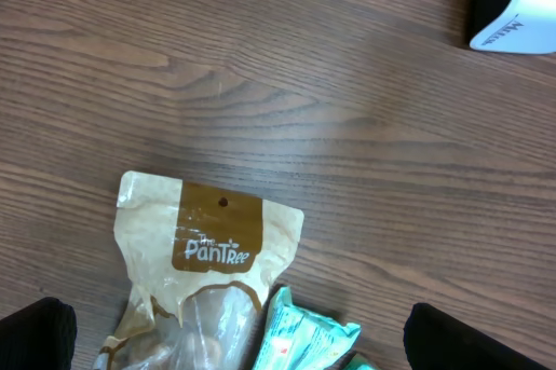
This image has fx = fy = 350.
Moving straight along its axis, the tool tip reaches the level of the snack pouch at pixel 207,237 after 14.2 cm.
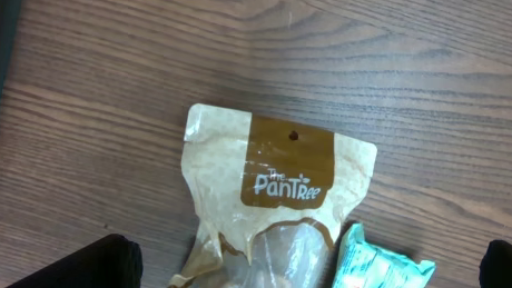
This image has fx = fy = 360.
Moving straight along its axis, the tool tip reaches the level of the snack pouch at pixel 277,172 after 14.2 cm.
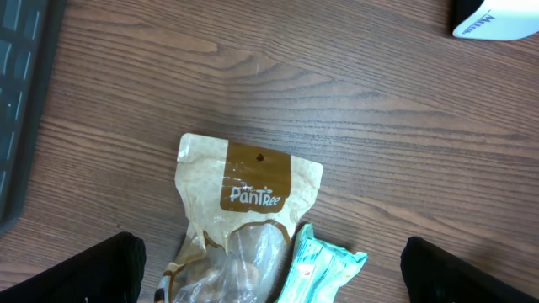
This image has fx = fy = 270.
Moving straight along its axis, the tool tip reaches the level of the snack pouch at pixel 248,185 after 14.2 cm.
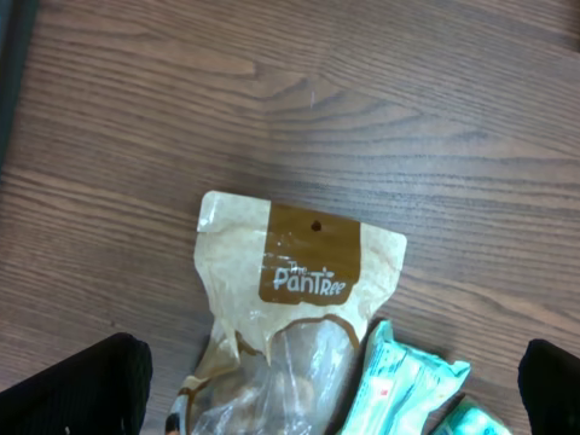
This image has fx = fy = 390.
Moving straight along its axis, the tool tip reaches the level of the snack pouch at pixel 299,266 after 14.2 cm.
